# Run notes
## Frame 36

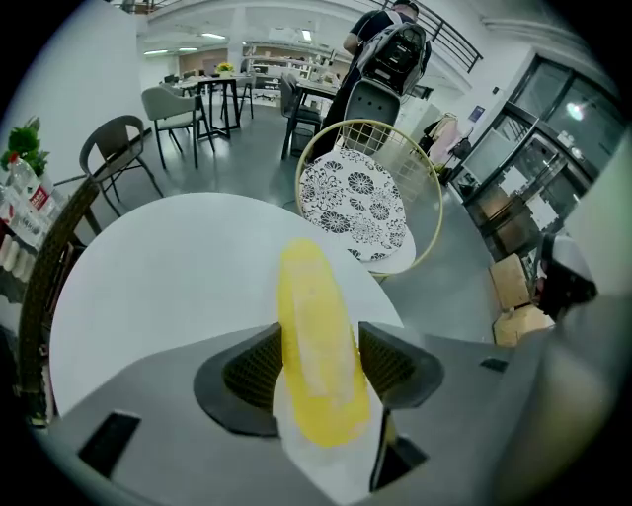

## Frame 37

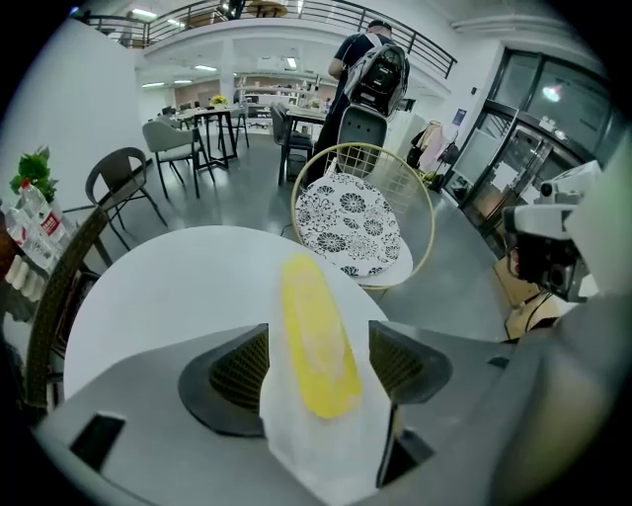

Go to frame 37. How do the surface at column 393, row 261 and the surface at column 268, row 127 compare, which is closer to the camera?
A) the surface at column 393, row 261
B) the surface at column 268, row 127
A) the surface at column 393, row 261
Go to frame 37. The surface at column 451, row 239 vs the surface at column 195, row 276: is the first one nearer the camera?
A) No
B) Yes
A) No
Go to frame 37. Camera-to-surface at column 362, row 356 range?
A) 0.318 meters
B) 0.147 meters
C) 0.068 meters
B) 0.147 meters
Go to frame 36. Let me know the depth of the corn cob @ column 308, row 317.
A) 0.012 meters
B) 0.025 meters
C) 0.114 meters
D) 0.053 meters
C) 0.114 meters
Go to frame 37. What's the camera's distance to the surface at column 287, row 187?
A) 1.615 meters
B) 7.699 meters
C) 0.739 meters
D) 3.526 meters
A) 1.615 meters
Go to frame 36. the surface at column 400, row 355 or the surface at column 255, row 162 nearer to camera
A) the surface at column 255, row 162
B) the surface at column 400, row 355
B) the surface at column 400, row 355
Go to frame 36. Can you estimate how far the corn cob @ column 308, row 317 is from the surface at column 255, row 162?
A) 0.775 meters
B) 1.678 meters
B) 1.678 meters
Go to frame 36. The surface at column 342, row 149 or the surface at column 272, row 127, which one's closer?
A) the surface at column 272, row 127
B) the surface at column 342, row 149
B) the surface at column 342, row 149
